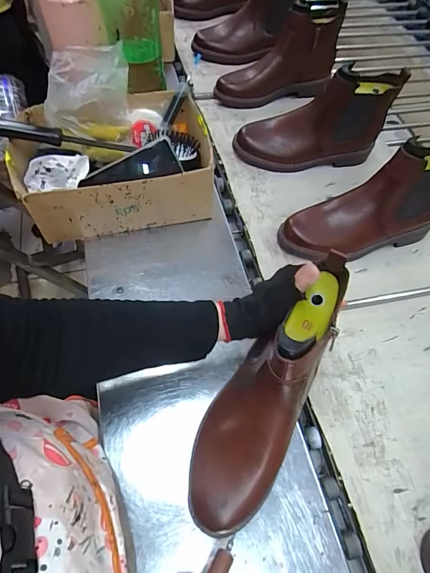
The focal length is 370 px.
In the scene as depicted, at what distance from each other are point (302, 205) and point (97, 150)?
1.153 ft

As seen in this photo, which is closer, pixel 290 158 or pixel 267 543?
pixel 267 543

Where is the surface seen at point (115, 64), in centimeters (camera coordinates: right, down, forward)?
(-14.7, -32.8, 54.2)

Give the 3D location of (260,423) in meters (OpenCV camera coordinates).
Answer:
(0.045, 0.137, 0.369)

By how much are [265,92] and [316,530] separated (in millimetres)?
802

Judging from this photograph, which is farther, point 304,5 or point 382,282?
point 304,5

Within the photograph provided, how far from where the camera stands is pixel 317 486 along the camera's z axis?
1.343 feet

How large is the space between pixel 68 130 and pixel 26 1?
0.682m

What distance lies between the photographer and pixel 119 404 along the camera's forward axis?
45.3cm

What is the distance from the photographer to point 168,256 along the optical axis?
569 mm

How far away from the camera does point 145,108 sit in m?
0.599

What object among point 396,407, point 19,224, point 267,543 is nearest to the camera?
point 267,543

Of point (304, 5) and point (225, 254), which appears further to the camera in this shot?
point (304, 5)

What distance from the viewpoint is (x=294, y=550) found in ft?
1.245

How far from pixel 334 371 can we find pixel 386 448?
0.362 ft

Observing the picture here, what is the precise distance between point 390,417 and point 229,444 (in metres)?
0.235

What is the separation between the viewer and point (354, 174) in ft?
2.378

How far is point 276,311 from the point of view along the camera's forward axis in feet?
1.181

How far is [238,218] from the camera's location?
0.663 metres

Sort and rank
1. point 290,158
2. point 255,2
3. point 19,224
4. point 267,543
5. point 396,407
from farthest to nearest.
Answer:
point 19,224 > point 255,2 > point 290,158 > point 396,407 > point 267,543

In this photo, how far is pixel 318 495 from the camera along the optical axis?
40.5cm

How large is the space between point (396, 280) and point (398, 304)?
4.1 cm

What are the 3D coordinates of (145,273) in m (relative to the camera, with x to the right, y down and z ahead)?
(-0.104, -0.019, 0.550)
